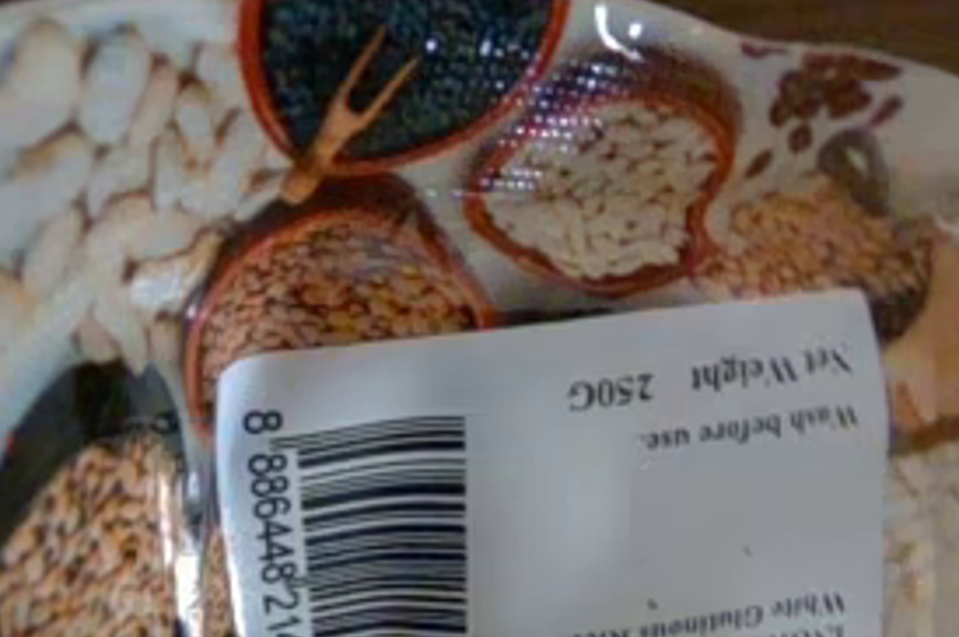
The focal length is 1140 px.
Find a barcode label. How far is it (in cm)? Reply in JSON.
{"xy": [376, 470], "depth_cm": 8.0}
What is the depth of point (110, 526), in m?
0.08
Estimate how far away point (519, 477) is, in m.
0.08
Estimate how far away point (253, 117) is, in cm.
7.4
